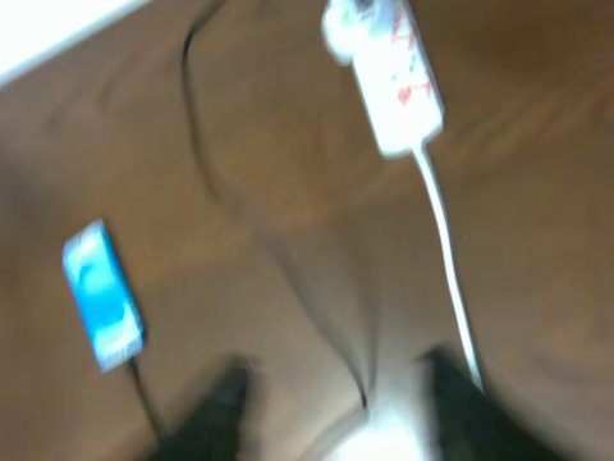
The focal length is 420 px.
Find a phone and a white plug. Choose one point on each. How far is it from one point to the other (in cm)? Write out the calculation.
Phone: at (113, 320), depth ≈ 49.6 cm
White plug: at (369, 26), depth ≈ 38.3 cm
Difference in the image plane ≈ 41.9 cm
Depth difference = 49.6 - 38.3 = 11.3 cm
Straight-line distance = √(difference in the image plane² + depth difference²) = √(41.9² + 11.3²) = 43.4 cm
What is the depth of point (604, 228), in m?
0.362
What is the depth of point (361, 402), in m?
0.412
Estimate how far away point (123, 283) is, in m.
0.499
